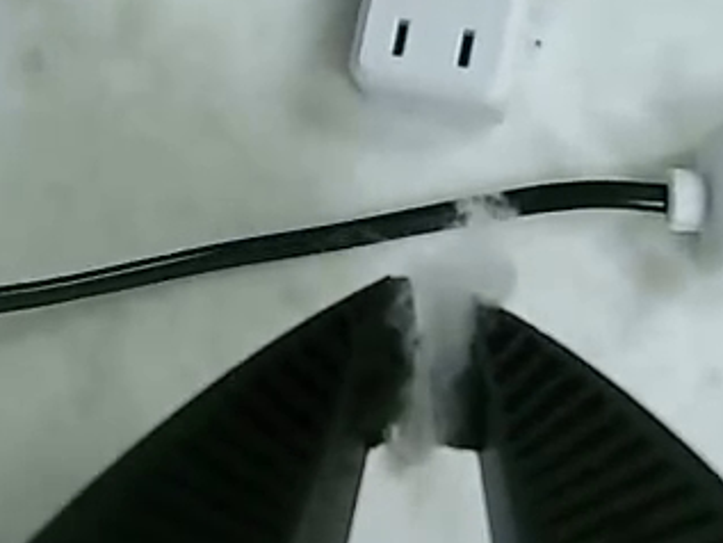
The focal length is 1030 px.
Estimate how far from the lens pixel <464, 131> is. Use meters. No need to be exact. 0.20
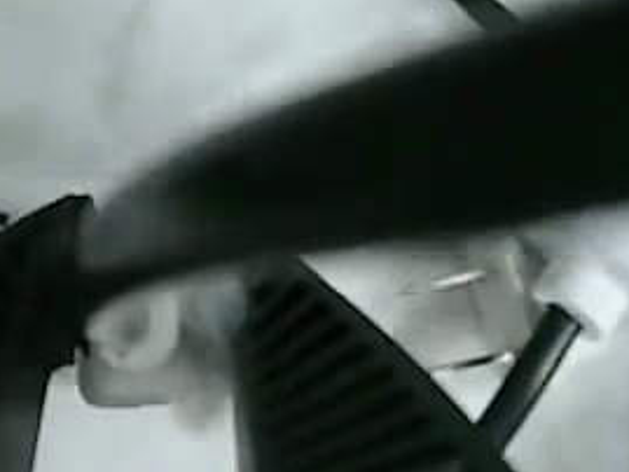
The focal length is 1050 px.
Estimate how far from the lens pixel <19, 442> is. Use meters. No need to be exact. 0.11
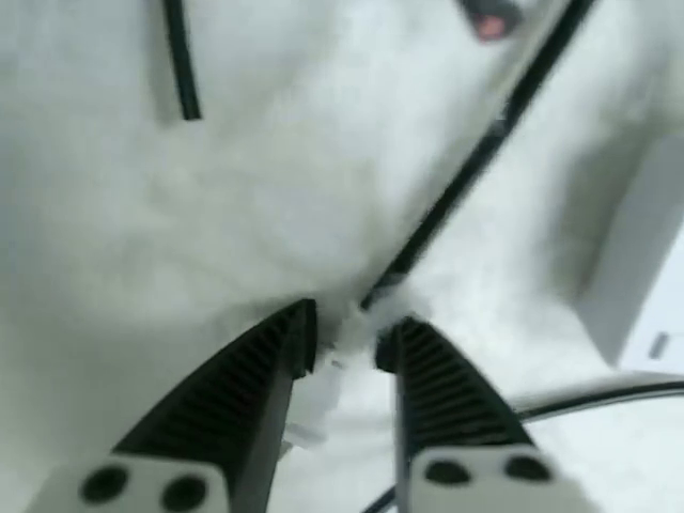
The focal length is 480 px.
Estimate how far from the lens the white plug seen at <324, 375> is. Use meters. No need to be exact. 0.12
